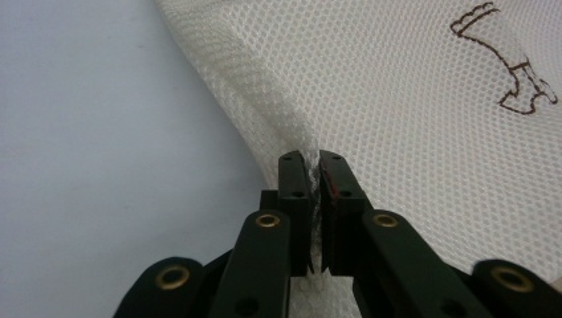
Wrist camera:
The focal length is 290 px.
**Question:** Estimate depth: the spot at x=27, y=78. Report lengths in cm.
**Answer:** 15.1

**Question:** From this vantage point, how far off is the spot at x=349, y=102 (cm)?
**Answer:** 16.3

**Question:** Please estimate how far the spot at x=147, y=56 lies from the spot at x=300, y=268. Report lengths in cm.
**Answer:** 15.0

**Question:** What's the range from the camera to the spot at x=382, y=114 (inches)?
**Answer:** 6.5

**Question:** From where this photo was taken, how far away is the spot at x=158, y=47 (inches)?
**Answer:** 6.7

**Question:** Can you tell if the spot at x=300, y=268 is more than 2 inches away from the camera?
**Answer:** yes

